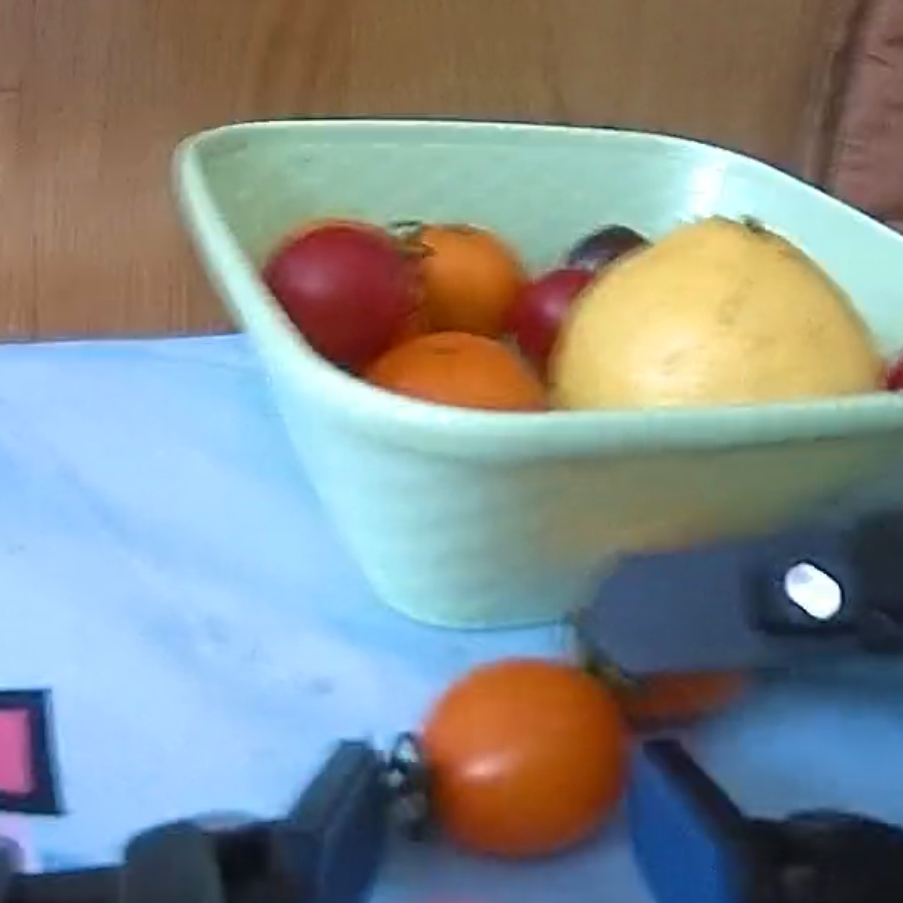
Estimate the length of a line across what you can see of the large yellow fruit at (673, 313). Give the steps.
Real size ~ 5.5 cm
Edges: (566, 318), (851, 305)
Apparent size = sqrt((851 - 566)**2 + (318 - 305)**2) = 285 px
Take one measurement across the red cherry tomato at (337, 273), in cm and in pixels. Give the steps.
Real size ~ 2.9 cm
Edges: (300, 229), (394, 339)
Apparent size = sqrt((394 - 300)**2 + (339 - 229)**2) = 145 px
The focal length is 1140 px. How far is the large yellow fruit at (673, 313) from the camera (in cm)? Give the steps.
Depth = focal length * real size / apparent size = 1140 * 5.5 / 285 = 22.0 cm
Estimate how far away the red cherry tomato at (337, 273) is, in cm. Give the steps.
Depth = focal length * real size / apparent size = 1140 * 2.9 / 145 = 22.8 cm
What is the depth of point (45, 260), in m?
0.28
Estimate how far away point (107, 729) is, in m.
0.17
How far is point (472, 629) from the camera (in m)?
0.20
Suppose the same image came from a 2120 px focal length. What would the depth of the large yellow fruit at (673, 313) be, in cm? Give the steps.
Depth = focal length * real size / apparent size = 2120 * 5.5 / 285 = 40.9 cm
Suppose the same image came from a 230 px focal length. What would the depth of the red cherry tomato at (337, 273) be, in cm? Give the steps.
Depth = focal length * real size / apparent size = 230 * 2.9 / 145 = 4.6 cm
